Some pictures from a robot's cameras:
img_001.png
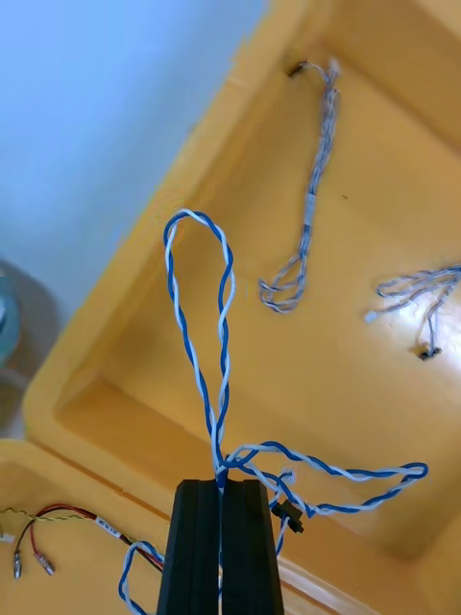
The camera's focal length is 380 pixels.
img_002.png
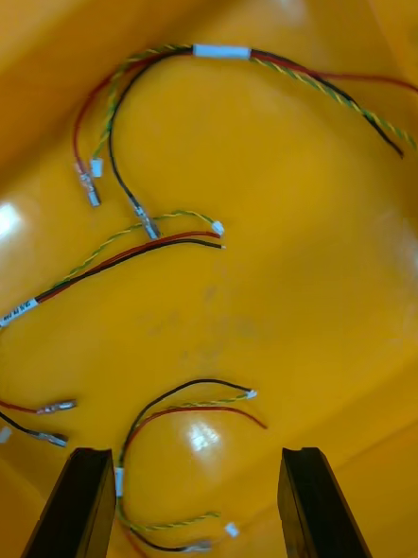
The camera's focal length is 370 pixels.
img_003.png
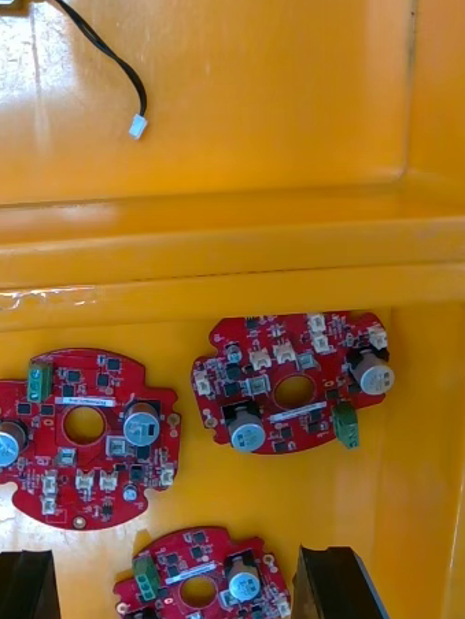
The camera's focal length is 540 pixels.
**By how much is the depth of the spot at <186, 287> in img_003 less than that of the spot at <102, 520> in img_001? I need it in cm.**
11.4 cm

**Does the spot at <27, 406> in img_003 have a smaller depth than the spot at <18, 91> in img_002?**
No

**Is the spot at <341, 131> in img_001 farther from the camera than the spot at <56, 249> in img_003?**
Yes

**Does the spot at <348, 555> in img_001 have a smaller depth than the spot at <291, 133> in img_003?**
No

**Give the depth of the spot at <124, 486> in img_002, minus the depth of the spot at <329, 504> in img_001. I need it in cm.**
-6.0 cm

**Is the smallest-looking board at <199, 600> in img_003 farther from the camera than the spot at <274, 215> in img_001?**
Yes

